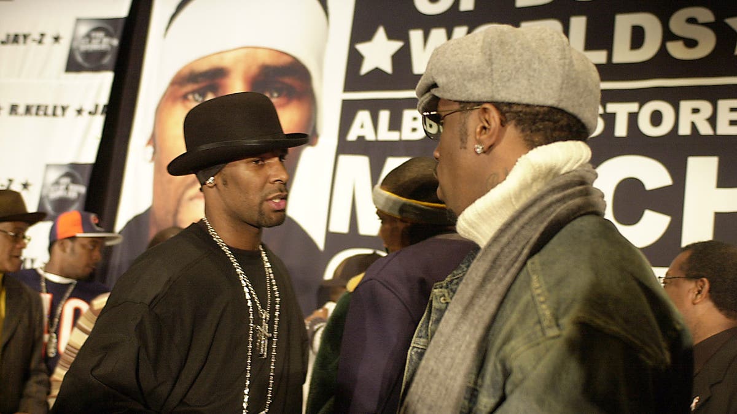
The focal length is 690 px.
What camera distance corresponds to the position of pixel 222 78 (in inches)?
217

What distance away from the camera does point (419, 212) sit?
7.35 feet

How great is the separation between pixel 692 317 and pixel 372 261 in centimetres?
214

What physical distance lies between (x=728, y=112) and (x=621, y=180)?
734mm

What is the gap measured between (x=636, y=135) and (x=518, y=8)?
49.0 inches

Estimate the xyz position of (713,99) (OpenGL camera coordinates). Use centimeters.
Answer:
(213, 67, -425)

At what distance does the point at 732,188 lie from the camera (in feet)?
13.6

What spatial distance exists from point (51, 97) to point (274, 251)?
245 cm

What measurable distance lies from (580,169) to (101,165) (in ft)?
17.5

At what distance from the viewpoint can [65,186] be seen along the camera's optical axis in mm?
5641

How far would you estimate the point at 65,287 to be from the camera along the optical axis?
15.1ft

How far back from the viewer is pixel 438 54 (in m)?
1.38

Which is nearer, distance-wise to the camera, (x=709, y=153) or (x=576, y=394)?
(x=576, y=394)

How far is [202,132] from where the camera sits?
2.22 m

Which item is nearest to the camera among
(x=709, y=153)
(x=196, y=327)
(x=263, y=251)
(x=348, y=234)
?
(x=196, y=327)

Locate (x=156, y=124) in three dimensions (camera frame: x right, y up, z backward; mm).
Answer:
(-1741, 677, -5656)

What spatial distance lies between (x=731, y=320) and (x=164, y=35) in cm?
473

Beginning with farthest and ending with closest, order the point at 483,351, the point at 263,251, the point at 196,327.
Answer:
the point at 263,251 → the point at 196,327 → the point at 483,351

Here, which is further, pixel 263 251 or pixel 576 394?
pixel 263 251

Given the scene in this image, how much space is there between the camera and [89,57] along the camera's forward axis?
19.0ft

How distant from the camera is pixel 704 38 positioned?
433 centimetres

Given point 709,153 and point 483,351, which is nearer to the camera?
point 483,351

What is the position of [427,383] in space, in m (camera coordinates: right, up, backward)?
(0.11, -0.32, -1.25)
